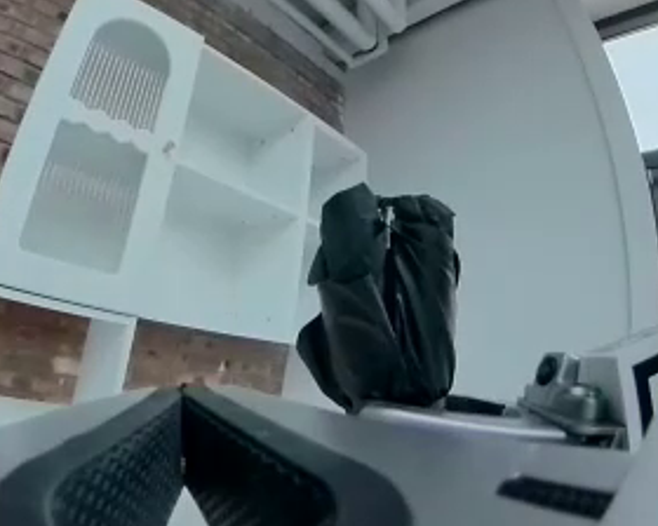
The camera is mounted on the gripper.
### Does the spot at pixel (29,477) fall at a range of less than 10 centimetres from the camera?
Yes

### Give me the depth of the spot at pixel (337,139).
107.5 centimetres

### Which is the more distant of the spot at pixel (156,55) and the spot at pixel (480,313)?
The spot at pixel (480,313)

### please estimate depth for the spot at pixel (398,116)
154.1 centimetres

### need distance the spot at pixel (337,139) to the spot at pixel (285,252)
40.4 centimetres

